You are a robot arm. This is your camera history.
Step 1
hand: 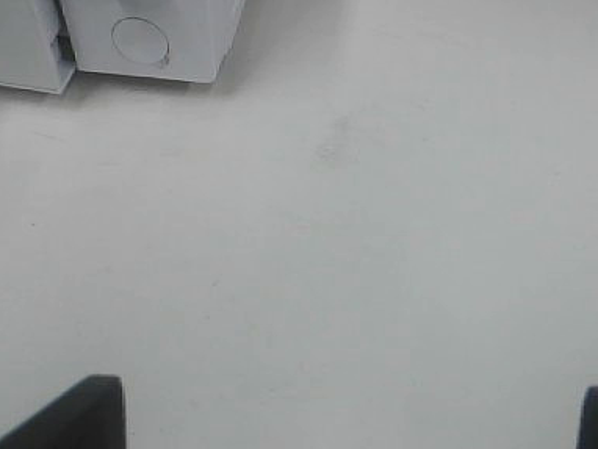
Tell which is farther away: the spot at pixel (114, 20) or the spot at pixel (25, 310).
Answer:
spot at pixel (114, 20)
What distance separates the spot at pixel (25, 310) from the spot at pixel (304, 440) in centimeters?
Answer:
16.6
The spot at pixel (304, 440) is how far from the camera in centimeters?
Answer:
37.4
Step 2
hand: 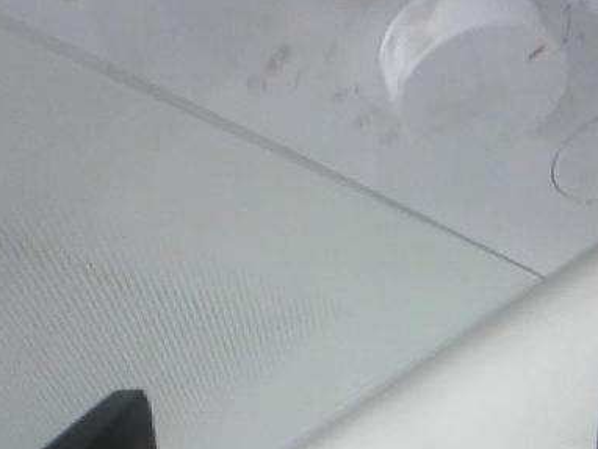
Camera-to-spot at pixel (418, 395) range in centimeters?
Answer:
28.3
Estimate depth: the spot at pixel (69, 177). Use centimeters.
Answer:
18.0
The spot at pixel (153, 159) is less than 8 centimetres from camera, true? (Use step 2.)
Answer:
No.
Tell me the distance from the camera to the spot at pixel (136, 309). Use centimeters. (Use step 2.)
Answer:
21.7
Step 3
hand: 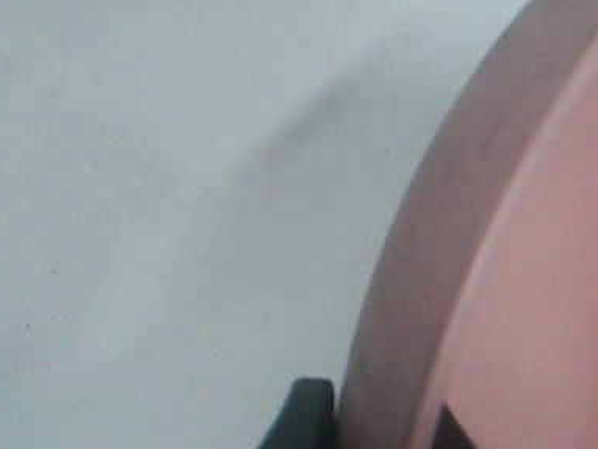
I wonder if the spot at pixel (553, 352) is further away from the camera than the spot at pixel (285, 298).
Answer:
No.
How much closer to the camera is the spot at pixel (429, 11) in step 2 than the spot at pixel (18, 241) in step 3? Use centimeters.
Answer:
5.7
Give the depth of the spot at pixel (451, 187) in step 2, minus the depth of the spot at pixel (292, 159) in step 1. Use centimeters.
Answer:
-30.8
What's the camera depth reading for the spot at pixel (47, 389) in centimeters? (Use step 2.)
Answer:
23.4
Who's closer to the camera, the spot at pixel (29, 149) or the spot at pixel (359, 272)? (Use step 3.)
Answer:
spot at pixel (29, 149)
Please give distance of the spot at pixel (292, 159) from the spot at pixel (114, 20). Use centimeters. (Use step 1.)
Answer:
13.8
